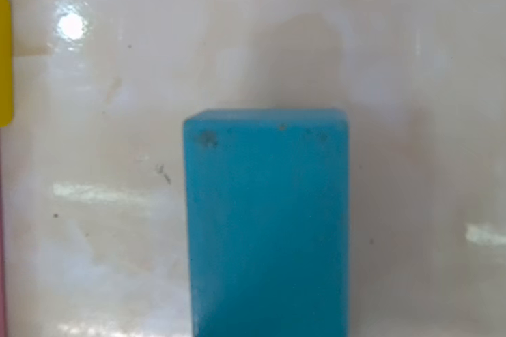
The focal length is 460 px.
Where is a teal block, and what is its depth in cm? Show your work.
Position in the image: (264, 159)
Edge pixels: (193, 328), (347, 328)
Size in the image = 347 - 193 = 154 px
True size ≈ 2.8 cm
Depth = focal length * true size / size in the image = 460 * 2.8 / 154 = 8.4 cm
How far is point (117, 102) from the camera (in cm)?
11.3
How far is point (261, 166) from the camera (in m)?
0.08
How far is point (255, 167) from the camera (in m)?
0.08
